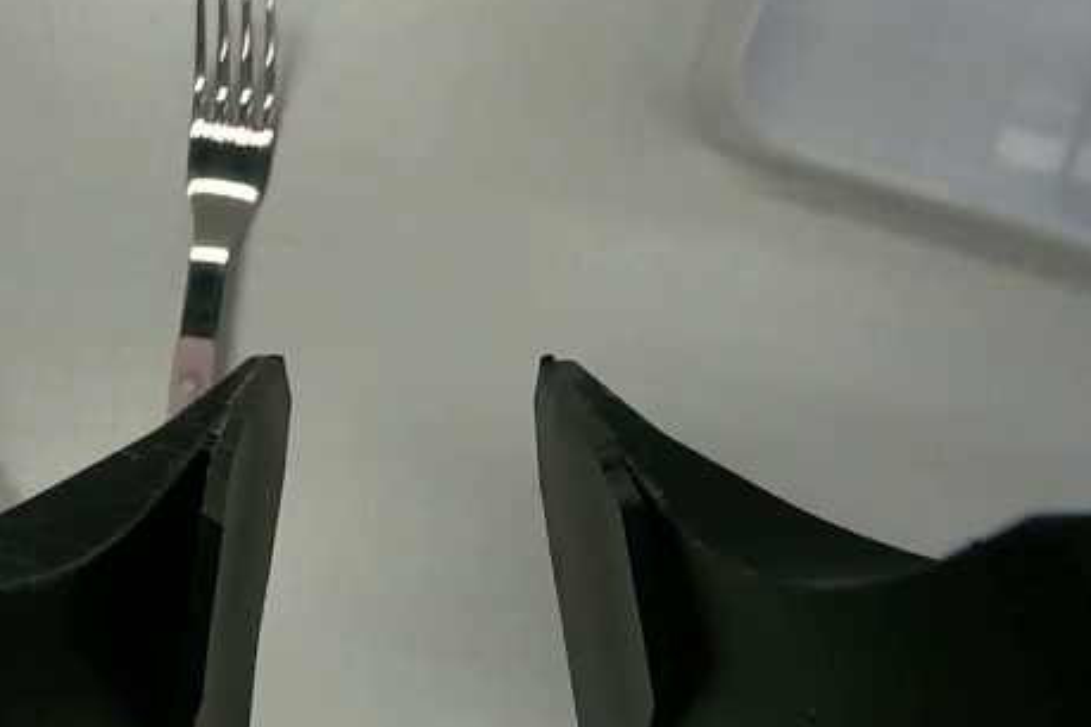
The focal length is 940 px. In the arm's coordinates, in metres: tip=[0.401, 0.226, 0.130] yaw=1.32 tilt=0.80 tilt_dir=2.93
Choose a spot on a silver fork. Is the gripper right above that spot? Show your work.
Silver fork: pixel (234, 122)
Spot straight below the gripper: (435, 298)
Gap right in the picture ≈ -0.057 m
Gap up in the picture ≈ 0.052 m
Picture right, in the arm's axes = (cos(yaw), sin(yaw)) = (cos(1.32), sin(1.32)) = (0.248, 0.969)
Picture up, in the arm's axes = (-sin(yaw), cos(yaw)) = (-0.969, 0.248)
Move = gap right · picture right + gap up · picture up = -0.057 · (0.248, 0.969) + 0.052 · (-0.969, 0.248) = (-0.065, -0.042) m
Target = tip + move = (0.401, 0.226) + (-0.065, -0.042) = (0.336, 0.184) m
Length of the move = √((-0.065)² + (-0.042)²) = 0.077 m
Lined up (within 0.02 m)? 0.077 ≥ 0.02, so no
